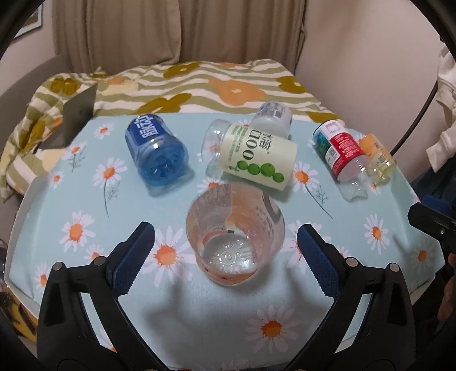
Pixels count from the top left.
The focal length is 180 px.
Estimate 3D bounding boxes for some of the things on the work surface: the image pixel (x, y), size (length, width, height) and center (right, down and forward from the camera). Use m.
- blue plastic bottle: [160, 158]; [0.083, 0.058, 0.062]; [-0.095, -0.041, 0.207] m
- green white plastic bottle: [255, 155]; [0.105, 0.041, 0.063]; [0.023, -0.029, 0.208] m

